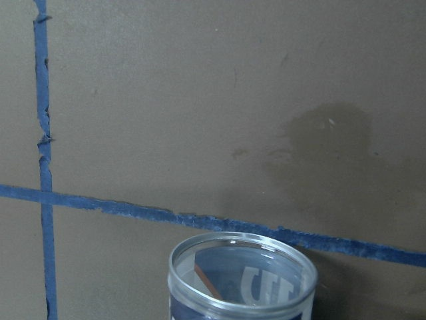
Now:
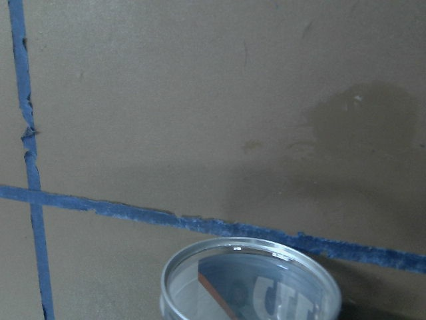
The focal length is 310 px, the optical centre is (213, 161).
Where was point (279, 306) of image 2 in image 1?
[263, 291]
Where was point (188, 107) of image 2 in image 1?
[186, 119]
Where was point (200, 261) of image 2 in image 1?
[196, 252]
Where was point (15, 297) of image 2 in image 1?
[20, 292]
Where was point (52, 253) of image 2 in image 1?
[59, 249]
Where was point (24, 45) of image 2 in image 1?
[46, 64]
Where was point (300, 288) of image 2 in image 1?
[282, 273]
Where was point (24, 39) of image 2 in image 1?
[46, 59]
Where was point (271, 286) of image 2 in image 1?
[257, 274]
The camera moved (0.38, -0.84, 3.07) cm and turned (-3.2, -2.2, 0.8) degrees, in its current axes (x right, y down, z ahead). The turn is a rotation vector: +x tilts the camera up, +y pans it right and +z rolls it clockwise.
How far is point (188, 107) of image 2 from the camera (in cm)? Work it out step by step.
Same point in image 1: (186, 119)
Lens distortion: small
Corrected for the turn = (186, 119) rotated by (3.2, 2.2, -0.8) degrees = (197, 102)
Shift in x = 197 − 188 = 9 px, too small to triangulate
Depth by eye ≈ 16.5 cm
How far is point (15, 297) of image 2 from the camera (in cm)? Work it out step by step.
Same point in image 1: (20, 292)
Lens distortion: small
Corrected for the turn = (20, 292) rotated by (3.2, 2.2, -0.8) degrees = (42, 272)
Shift in x = 42 − 15 = 27 px
Pixels from centre = 42 − 213 = -171 px
Depth = (focal length × move right − pixels from centre × move ahead) ÷ shift = (310 × 0.38 − (-171) × 3.07) ÷ 27 = (117.8 − (-524.97)) ÷ 27 = 642.77 ÷ 27 = 23.8 cm
